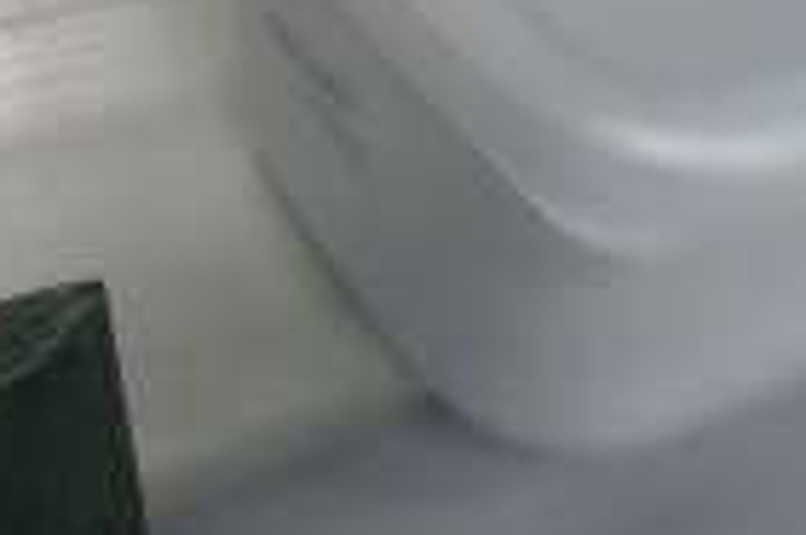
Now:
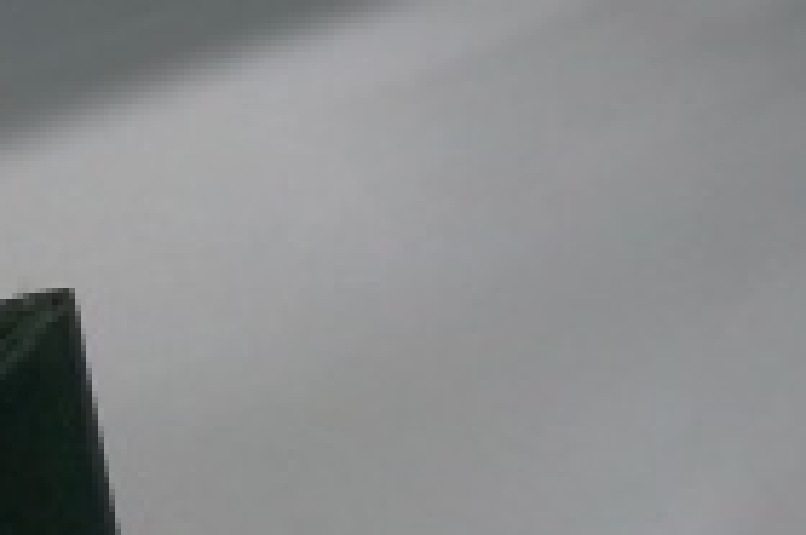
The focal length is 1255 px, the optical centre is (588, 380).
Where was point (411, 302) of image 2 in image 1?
out of view
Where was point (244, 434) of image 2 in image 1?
out of view
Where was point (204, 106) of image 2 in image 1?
out of view
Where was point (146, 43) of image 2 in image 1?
out of view
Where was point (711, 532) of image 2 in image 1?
out of view
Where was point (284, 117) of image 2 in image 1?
out of view
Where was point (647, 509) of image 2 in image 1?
out of view
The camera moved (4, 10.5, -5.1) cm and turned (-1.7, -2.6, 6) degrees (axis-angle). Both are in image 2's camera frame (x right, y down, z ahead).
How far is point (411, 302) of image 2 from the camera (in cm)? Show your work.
Same point in image 1: out of view, so can't triangulate
Depth ≈ 18.5 cm
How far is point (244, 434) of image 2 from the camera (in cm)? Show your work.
Same point in image 1: out of view, so can't triangulate
Depth ≈ 16.7 cm
